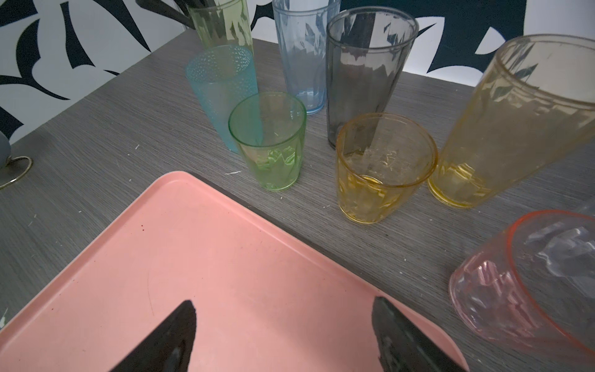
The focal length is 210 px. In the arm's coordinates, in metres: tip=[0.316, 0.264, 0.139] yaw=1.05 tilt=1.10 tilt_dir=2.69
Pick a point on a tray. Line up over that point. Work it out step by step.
Tray: at (284, 307)
Spot straight below the gripper: (299, 328)
Error right in the picture ≈ -0.015 m
Error up in the picture ≈ 0.016 m
Picture right, in the arm's axes = (cos(yaw), sin(yaw)) = (cos(1.05), sin(1.05)) = (0.498, 0.867)
Picture up, in the arm's axes = (-sin(yaw), cos(yaw)) = (-0.867, 0.498)
Move = error right × picture right + error up × picture up = -0.015 × (0.498, 0.867) + 0.016 × (-0.867, 0.498) = (-0.021, -0.005) m
Target = tip + move = (0.316, 0.264) + (-0.021, -0.005) = (0.295, 0.259) m
Distance to move = √((-0.021)² + (-0.005)²) = 0.022 m
Lined up to begin with (within 0.02 m)? 0.022 ≥ 0.02, so no
